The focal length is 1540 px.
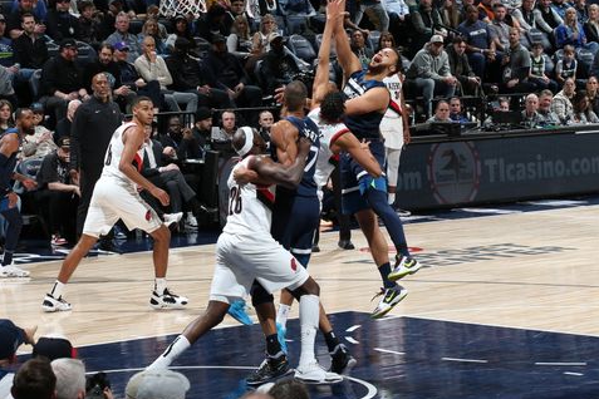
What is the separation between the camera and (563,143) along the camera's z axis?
2214 cm

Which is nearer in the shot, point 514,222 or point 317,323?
point 317,323

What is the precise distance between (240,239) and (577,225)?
32.6 ft

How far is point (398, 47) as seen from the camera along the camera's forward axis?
79.1 ft

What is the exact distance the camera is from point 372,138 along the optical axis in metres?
12.5

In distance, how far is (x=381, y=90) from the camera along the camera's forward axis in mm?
12266

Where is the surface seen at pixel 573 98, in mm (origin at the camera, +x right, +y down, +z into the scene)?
(4163, -1540, 23602)

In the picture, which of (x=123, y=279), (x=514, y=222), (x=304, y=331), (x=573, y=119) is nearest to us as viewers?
(x=304, y=331)

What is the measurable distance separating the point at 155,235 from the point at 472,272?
3.48 m

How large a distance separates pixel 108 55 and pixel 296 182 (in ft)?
32.4

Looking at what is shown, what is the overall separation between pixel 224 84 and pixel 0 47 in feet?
10.9

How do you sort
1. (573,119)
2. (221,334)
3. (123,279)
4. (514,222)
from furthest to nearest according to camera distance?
1. (573,119)
2. (514,222)
3. (123,279)
4. (221,334)

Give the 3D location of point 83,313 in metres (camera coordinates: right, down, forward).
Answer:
(-1.77, 0.93, 12.64)

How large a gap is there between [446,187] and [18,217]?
296 inches

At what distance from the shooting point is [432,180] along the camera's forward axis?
20.6m

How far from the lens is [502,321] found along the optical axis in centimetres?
1197

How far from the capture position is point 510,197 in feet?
70.6

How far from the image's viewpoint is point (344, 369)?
33.2 feet

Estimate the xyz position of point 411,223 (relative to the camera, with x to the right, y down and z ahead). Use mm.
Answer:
(1388, 303, 19258)

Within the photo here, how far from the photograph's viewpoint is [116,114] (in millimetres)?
15134

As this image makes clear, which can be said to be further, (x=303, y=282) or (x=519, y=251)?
(x=519, y=251)

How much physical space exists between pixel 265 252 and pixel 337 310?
3.41m

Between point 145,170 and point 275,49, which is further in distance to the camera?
point 275,49
